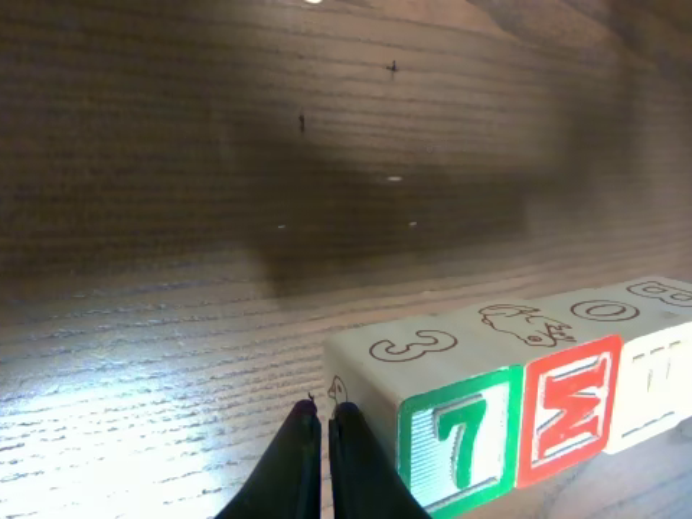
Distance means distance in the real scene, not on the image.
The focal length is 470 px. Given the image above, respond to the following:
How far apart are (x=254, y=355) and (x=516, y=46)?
15.2cm

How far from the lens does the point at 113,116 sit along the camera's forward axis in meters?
0.113

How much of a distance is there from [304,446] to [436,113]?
0.130 meters

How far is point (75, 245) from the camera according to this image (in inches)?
4.43

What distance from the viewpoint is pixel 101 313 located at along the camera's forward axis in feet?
0.387

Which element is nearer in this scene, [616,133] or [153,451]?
[153,451]

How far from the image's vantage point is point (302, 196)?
144mm

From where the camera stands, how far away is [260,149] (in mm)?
134

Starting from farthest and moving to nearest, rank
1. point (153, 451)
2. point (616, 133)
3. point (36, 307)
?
point (616, 133)
point (153, 451)
point (36, 307)

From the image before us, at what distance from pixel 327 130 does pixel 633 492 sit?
0.982ft

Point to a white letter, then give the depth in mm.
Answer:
(653, 388), 115 mm

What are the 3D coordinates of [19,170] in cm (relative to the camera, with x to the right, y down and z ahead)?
(-7.5, -2.0, 10.4)

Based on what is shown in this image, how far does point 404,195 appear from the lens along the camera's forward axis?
0.165m

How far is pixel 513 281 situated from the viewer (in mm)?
203

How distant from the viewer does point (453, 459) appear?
0.088 meters

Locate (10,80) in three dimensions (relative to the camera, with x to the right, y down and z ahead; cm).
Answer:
(-7.5, -4.0, 10.1)

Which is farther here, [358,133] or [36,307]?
[358,133]

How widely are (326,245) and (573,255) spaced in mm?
134
